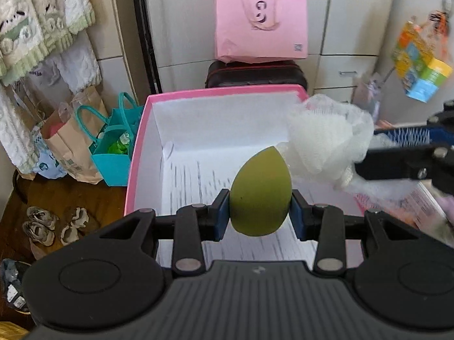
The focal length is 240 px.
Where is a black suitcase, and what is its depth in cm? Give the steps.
Pixel: (235, 73)
Edge pixels: (208, 73), (304, 75)
Span in pixels = sqrt((304 - 208)^2 + (75 - 73)^2) = 96 px
Physical span ≈ 34.7 cm
Distance from the camera = focal length * physical span / span in pixels = 240 * 34.7 / 96 = 86.8 cm
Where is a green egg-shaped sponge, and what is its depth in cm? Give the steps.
Pixel: (261, 190)
Edge pixels: (230, 191), (291, 191)
Span in pixels = 291 - 230 = 61 px
Physical span ≈ 3.3 cm
Distance from the camera = focal length * physical span / span in pixels = 240 * 3.3 / 61 = 13.0 cm
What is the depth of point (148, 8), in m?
0.717
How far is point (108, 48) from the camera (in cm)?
86.9
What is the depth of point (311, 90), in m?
1.161
